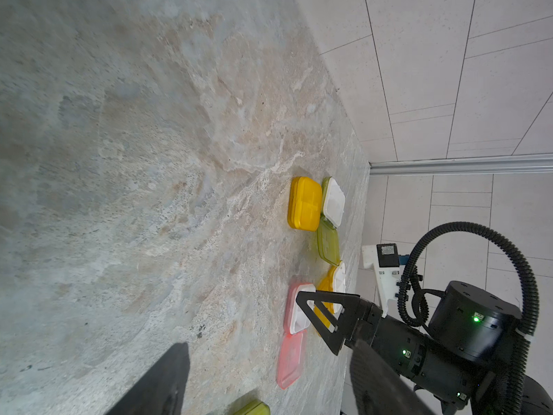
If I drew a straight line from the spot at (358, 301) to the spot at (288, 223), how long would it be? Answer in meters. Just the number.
0.13
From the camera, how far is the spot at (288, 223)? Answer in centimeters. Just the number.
32
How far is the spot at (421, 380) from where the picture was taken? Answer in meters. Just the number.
0.28
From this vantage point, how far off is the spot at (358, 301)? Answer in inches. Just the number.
12
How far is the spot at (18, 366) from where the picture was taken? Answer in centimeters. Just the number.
10
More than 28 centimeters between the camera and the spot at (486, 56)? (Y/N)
Y
